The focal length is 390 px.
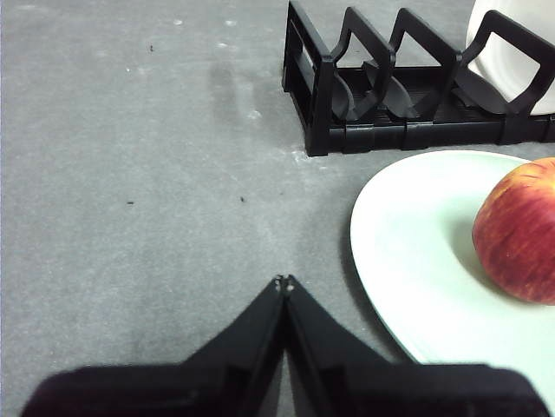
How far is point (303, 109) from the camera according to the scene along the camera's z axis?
1.116 feet

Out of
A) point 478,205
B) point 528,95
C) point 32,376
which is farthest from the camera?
point 528,95

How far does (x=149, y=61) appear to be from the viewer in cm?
40.5

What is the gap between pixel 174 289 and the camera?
0.215m

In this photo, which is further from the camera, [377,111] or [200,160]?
[377,111]

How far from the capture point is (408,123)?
32.1 centimetres

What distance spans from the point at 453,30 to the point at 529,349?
0.485m

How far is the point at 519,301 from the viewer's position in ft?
0.727

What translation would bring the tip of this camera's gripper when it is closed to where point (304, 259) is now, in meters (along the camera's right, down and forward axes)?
(0.013, 0.004, 0.105)

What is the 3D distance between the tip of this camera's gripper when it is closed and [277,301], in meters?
0.024

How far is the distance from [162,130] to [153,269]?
0.460ft

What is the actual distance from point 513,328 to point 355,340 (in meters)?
0.163

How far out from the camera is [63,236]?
0.235 metres

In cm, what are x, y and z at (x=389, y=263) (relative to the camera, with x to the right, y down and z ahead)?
(6.2, 3.2, 23.3)

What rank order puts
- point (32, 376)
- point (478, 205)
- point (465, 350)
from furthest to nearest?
point (478, 205), point (465, 350), point (32, 376)

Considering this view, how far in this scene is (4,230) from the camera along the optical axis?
0.234 meters

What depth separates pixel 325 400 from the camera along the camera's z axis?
0.070 metres

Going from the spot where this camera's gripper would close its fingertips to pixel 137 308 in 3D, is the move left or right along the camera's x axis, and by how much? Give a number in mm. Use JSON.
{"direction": "left", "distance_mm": 76}

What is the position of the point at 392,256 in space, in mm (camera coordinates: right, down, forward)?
(65, 29, 237)

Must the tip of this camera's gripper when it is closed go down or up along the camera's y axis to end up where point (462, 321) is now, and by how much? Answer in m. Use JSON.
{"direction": "down", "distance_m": 0.032}

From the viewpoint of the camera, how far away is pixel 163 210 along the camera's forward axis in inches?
10.10

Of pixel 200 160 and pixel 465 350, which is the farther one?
pixel 200 160

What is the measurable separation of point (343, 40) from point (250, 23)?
0.183 metres

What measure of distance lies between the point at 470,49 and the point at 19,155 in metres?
0.408

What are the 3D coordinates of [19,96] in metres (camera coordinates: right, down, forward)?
(-0.227, -0.096, 0.338)

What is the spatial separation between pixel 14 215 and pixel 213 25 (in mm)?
344

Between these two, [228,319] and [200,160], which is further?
[200,160]
